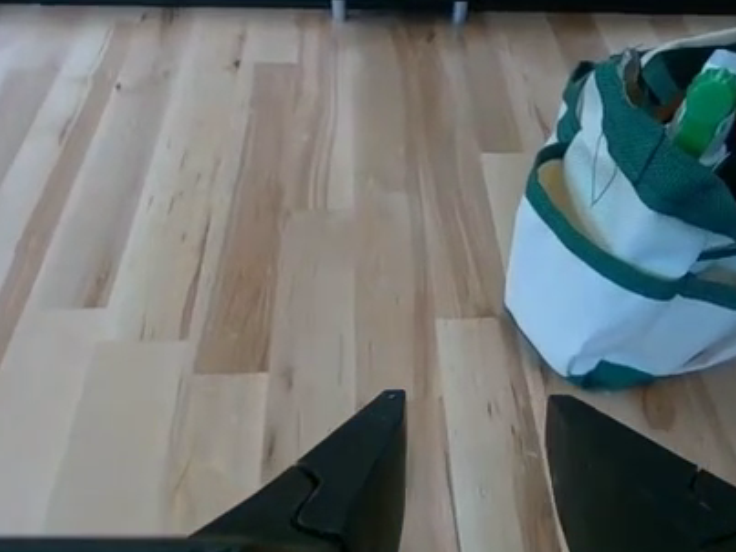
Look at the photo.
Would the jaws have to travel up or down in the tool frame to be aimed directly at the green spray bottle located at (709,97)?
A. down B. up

B.

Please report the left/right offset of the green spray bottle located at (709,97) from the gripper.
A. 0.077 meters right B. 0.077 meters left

A.

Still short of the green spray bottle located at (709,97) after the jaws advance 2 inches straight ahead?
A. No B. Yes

B.

